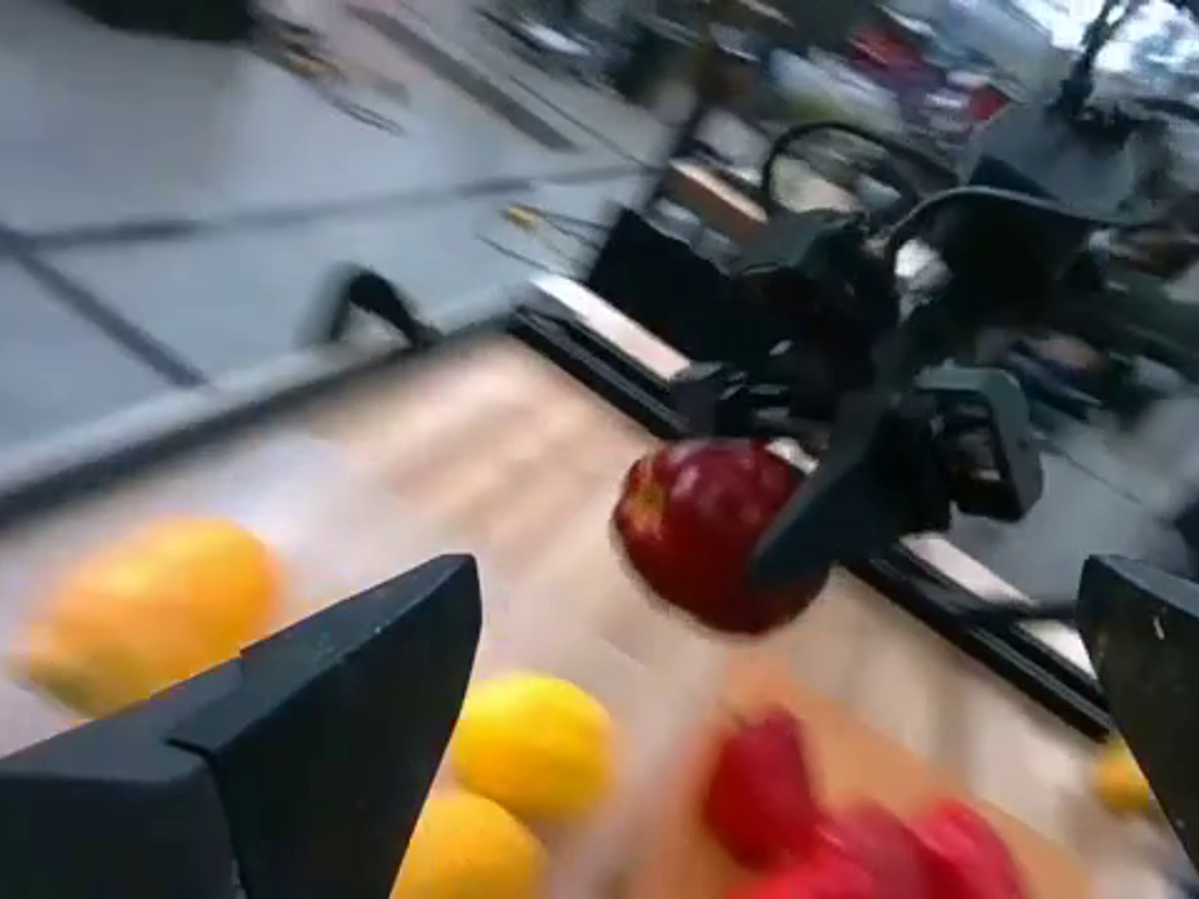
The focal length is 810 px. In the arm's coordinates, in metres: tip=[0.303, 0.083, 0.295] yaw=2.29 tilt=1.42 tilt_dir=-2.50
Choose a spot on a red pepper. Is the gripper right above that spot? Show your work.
Red pepper: pixel (763, 812)
Spot straight below the gripper: below the picture
Gap right in the picture ≈ 0.153 m
Gap up in the picture ≈ 0.190 m
Picture right, in the arm's axes = (cos(yaw), sin(yaw)) = (cos(2.29), sin(2.29)) = (-0.659, 0.752)
Picture up, in the arm's axes = (-sin(yaw), cos(yaw)) = (-0.752, -0.659)
Move = gap right × picture right + gap up × picture up = 0.153 × (-0.659, 0.752) + 0.190 × (-0.752, -0.659) = (-0.244, -0.010) m
Goal = tip + move = (0.303, 0.083) + (-0.244, -0.010) = (0.059, 0.073) m
Distance to move = √((-0.244)² + (-0.010)²) = 0.244 m
Lined up (within 0.02 m)? 0.244 ≥ 0.02, so no
